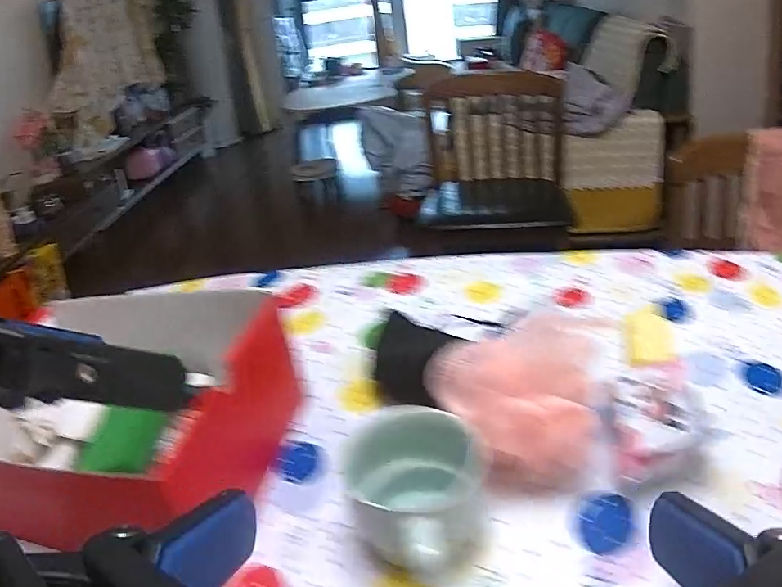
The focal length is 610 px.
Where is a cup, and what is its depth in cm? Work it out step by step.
Location: (412, 485)
Opposite edges: (407, 406), (423, 582)
Size in pixels = √((423 - 407)² + (582 - 406)²) = 177 px
Actual size ≈ 11.1 cm
Depth = focal length · actual size / size in pixels = 610 · 11.1 / 177 = 38.3 cm
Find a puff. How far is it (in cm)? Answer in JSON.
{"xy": [527, 403], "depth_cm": 38.1}
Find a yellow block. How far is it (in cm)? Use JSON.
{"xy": [649, 333], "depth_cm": 51.9}
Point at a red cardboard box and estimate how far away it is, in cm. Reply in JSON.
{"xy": [142, 485], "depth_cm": 30.1}
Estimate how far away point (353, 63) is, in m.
3.984
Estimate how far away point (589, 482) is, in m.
0.413
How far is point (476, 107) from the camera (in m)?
1.774
